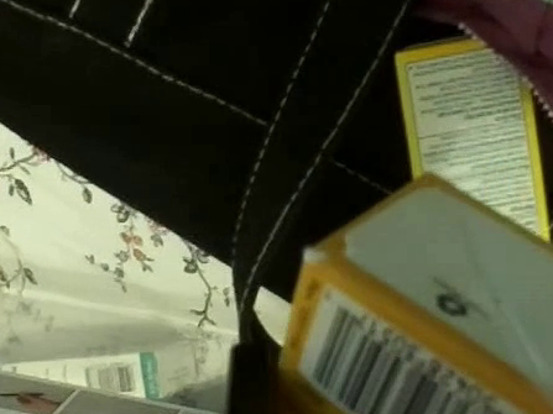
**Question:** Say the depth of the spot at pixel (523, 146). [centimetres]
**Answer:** Its depth is about 33.0 centimetres.

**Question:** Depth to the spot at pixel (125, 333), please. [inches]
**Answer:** Depth: 20.6 inches.

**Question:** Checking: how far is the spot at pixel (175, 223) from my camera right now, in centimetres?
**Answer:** 38.5 centimetres.

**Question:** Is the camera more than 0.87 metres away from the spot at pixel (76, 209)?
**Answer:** no

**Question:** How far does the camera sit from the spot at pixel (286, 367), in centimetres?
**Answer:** I'd estimate 14.6 centimetres.

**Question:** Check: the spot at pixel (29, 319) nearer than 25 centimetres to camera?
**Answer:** no

